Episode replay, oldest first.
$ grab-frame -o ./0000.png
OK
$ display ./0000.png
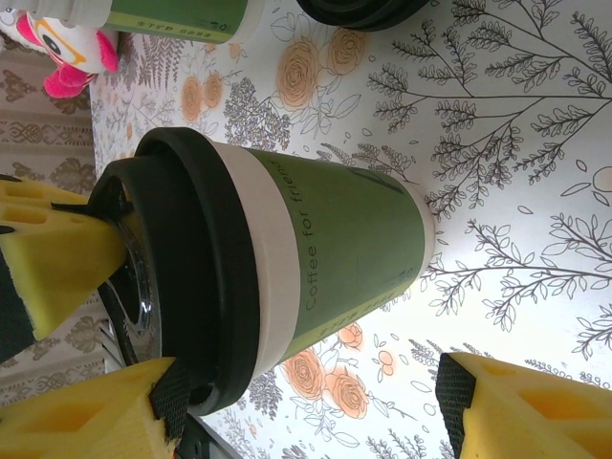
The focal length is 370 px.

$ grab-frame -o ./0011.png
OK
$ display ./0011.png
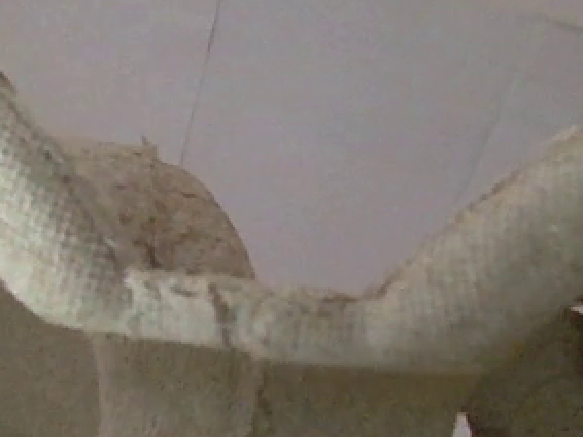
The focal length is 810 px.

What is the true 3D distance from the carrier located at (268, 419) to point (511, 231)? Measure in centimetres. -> Approximately 2.2 cm.
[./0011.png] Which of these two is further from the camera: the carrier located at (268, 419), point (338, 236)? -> Point (338, 236) is farther.
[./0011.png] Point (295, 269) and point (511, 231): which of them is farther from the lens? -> Farther: point (295, 269)
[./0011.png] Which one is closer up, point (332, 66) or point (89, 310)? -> Should be point (89, 310).
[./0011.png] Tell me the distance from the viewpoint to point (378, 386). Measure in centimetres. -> Around 5.9 cm.
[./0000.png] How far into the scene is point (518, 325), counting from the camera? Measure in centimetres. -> It's 15.0 cm away.
